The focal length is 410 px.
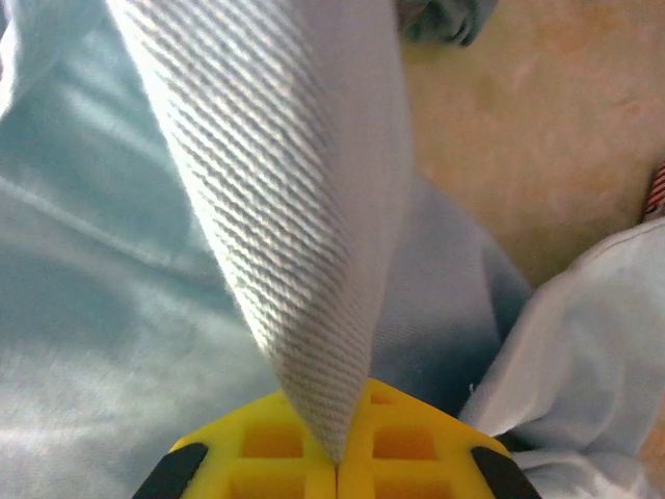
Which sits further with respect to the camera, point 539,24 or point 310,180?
point 539,24

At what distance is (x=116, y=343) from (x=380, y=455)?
11.1 cm

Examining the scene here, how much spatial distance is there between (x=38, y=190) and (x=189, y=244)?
49 mm

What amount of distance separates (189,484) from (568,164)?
14.21 inches

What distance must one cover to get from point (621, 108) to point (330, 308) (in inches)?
17.21

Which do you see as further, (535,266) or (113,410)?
(535,266)

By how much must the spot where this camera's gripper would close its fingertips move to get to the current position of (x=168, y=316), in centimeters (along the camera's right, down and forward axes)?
(-6.0, -0.5, 5.2)

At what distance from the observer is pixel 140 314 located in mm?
143

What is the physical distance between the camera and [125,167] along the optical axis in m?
0.138

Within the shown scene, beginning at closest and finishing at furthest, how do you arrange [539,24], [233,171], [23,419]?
[233,171] → [23,419] → [539,24]

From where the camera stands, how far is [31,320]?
126 mm

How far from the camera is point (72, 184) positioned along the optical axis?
5.19 inches

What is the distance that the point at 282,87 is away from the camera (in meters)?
0.057

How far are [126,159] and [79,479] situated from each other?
0.108m

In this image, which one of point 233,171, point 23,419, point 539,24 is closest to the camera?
point 233,171

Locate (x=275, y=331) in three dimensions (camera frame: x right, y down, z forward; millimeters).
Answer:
(-9, 13, 63)

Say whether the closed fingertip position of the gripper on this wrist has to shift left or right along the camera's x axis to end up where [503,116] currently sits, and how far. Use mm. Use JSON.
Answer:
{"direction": "right", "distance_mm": 118}

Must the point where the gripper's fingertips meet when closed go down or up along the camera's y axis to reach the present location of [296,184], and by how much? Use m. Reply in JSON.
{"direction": "up", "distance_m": 0.039}

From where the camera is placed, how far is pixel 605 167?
36.2 centimetres

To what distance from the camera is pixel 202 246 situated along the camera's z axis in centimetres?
14.7

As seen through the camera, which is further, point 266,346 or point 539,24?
point 539,24

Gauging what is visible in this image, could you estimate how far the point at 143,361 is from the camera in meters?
0.146

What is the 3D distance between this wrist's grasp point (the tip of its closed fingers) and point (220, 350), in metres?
0.074

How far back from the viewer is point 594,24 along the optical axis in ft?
1.146

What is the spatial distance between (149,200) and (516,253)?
9.79 inches

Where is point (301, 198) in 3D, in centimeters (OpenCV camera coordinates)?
(-0.5, -0.8, 6.1)

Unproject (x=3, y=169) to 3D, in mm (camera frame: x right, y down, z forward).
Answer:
(-101, -24, 125)
